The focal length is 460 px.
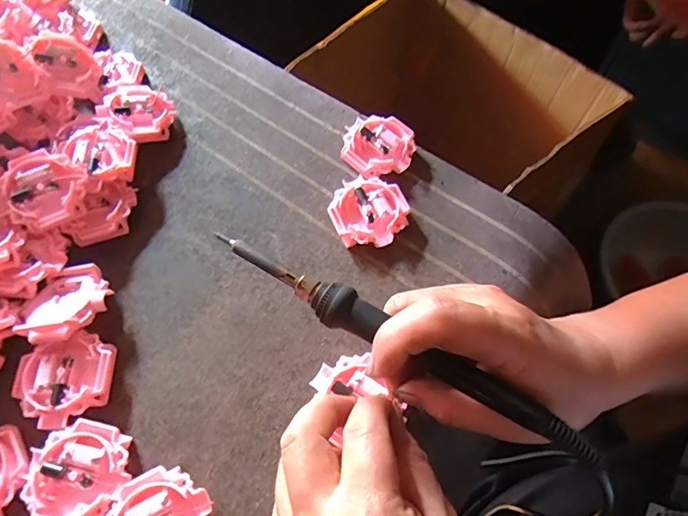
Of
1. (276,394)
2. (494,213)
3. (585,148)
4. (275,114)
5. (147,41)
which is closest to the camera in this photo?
(276,394)

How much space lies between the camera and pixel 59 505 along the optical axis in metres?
0.239

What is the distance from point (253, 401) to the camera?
0.894ft

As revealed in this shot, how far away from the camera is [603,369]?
238 mm

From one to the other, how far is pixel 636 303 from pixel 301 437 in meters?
0.230

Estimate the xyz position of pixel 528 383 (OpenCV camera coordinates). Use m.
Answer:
(0.084, 0.057, 0.209)

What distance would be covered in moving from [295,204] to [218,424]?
156 mm

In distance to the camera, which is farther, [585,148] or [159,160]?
[585,148]

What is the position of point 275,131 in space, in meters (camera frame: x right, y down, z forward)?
(-0.055, -0.101, 0.368)

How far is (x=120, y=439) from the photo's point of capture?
25.5cm

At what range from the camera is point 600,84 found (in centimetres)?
63.9

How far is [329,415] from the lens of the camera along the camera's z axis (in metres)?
0.227

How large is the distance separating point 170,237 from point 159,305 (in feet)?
0.168

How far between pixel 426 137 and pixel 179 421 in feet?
2.571

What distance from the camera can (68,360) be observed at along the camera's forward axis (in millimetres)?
272

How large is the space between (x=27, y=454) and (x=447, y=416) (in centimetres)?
22.5

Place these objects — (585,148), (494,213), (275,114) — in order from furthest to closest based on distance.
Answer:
1. (585,148)
2. (275,114)
3. (494,213)

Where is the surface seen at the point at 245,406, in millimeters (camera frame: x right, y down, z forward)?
(-58, 87, 271)

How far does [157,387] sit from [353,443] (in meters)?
0.137

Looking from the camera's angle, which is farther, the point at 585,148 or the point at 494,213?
the point at 585,148

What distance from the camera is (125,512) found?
23.3 cm

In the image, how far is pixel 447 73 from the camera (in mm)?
772

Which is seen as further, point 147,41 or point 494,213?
point 147,41
